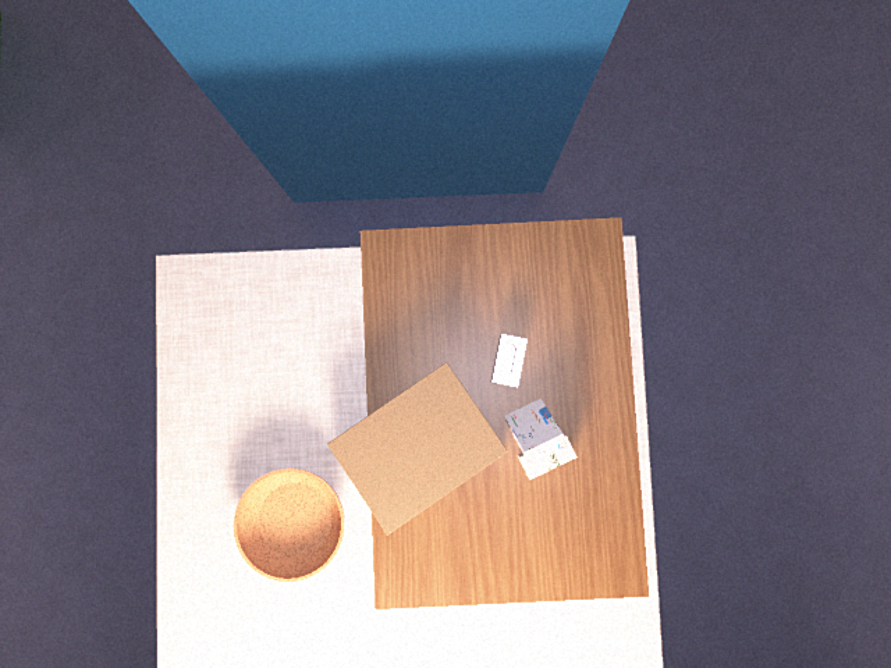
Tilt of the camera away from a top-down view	5°
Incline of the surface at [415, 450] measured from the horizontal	0°
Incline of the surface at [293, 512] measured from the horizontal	0°
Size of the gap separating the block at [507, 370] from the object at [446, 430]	3.5 centimetres
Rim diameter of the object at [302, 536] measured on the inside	13.6 centimetres
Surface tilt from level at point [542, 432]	47°
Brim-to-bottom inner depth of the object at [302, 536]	3.6 centimetres
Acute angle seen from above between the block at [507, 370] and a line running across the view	78°
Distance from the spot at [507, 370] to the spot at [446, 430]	12.5 centimetres
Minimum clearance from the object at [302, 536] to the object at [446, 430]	2.8 centimetres
